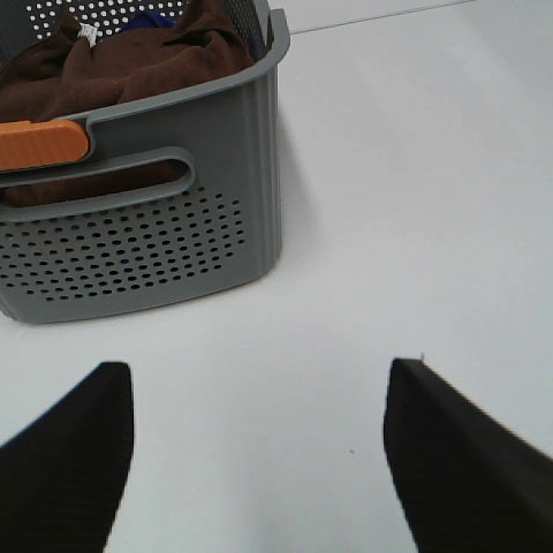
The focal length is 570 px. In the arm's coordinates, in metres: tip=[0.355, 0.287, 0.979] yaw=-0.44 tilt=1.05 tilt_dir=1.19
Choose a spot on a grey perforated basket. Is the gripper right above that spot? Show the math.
Grey perforated basket: at (138, 249)
Spot straight below the gripper: below the picture
Gap right in the picture ≈ -0.094 m
Gap up in the picture ≈ 0.195 m
Picture right, in the arm's axes = (cos(yaw), sin(yaw)) = (cos(-0.44), sin(-0.44)) = (0.905, -0.426)
Picture up, in the arm's axes = (-sin(yaw), cos(yaw)) = (0.426, 0.905)
Move = gap right * picture right + gap up * picture up = -0.094 * (0.905, -0.426) + 0.195 * (0.426, 0.905) = (-0.002, 0.217) m
Target = tip + move = (0.355, 0.287) + (-0.002, 0.217) = (0.353, 0.504) m
Length of the move = sqrt((-0.002)^2 + 0.217^2) = 0.217 m
Lined up (within 0.02 m)? 0.217 >= 0.02, so no
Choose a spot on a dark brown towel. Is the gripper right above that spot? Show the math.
Dark brown towel: at (108, 65)
Spot straight below the gripper: below the picture
Gap right in the picture ≈ -0.140 m
Gap up in the picture ≈ 0.384 m
Picture right, in the arm's axes = (cos(yaw), sin(yaw)) = (cos(-0.44), sin(-0.44)) = (0.905, -0.426)
Picture up, in the arm's axes = (-sin(yaw), cos(yaw)) = (0.426, 0.905)
Move = gap right * picture right + gap up * picture up = -0.140 * (0.905, -0.426) + 0.384 * (0.426, 0.905) = (0.037, 0.407) m
Target = tip + move = (0.355, 0.287) + (0.037, 0.407) = (0.392, 0.694) m
Length of the move = sqrt(0.037^2 + 0.407^2) = 0.409 m
Lined up (within 0.02 m)? 0.409 >= 0.02, so no
